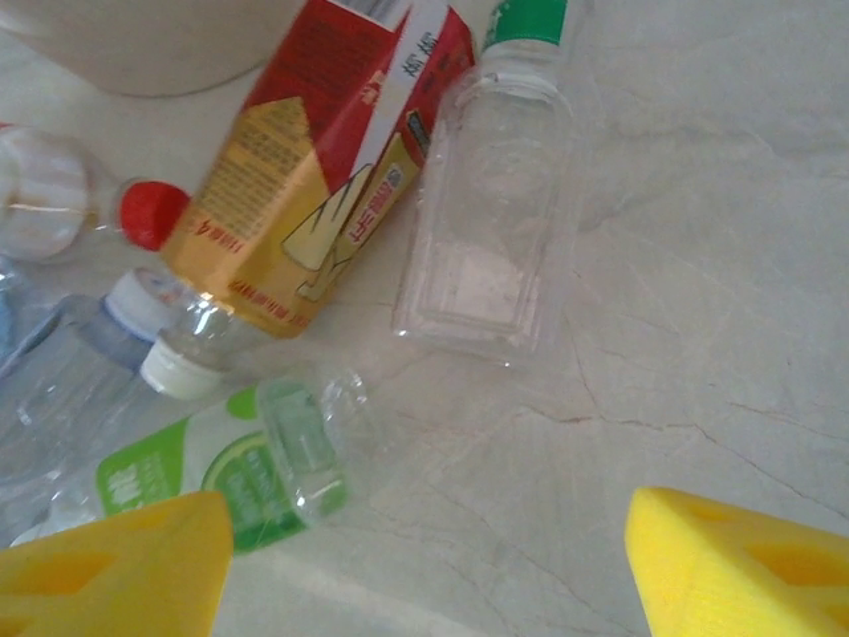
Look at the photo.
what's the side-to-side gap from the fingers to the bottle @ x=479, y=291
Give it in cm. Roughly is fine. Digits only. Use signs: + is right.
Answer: +2
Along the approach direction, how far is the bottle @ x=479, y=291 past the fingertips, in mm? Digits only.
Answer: 92
